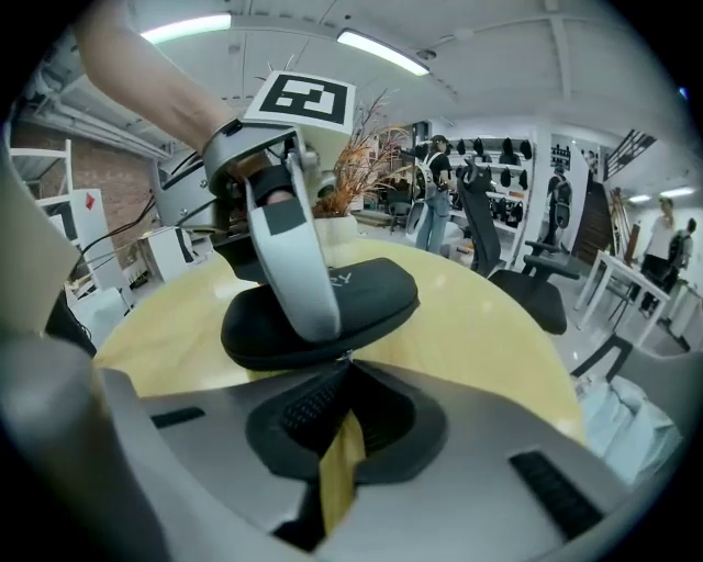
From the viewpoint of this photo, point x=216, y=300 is 19.1 centimeters away.
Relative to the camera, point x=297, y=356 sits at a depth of 10.3 centimeters.
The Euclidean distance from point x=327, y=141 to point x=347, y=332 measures 14.0 centimeters.
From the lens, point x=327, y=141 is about 10.2 centimeters away.
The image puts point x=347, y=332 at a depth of 10.9 centimeters.
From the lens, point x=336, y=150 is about 11.3 centimeters away.
